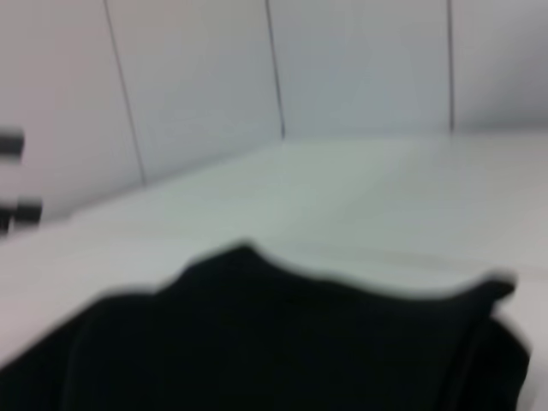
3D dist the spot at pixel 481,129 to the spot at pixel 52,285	76.5 centimeters
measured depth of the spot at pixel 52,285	51.6 centimeters
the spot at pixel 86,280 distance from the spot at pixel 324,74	75.5 centimeters
